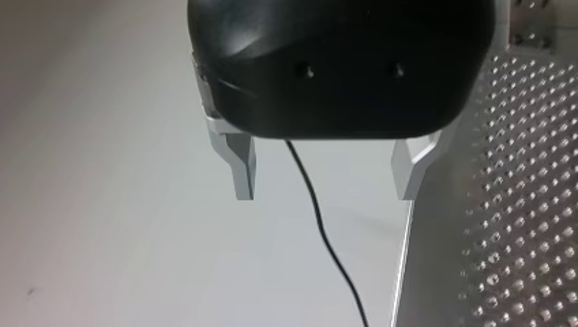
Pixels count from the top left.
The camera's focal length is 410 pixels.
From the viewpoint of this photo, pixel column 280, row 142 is 456 millimetres away.
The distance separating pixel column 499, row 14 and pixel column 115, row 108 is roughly 493 millimetres.
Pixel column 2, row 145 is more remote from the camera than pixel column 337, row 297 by 137 millimetres.
